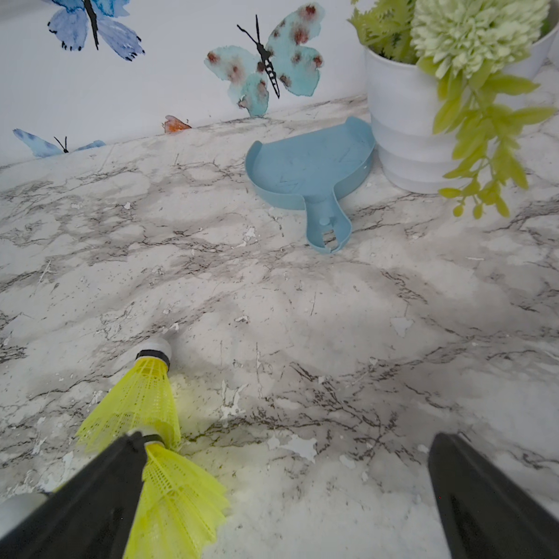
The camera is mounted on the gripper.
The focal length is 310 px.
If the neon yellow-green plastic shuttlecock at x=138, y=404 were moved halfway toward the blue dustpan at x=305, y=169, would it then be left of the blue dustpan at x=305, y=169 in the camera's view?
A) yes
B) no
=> A
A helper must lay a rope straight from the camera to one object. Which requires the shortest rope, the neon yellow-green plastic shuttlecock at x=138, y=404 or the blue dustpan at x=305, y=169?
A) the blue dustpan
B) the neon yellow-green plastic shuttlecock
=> B
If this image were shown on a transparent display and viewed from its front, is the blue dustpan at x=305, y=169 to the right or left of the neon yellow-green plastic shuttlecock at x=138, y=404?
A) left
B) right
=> B
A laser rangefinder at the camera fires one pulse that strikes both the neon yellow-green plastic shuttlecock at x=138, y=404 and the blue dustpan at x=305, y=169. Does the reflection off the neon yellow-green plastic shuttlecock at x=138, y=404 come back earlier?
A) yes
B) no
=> A
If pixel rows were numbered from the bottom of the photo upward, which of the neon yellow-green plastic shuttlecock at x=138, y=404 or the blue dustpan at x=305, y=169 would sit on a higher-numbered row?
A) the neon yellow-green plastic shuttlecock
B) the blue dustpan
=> B
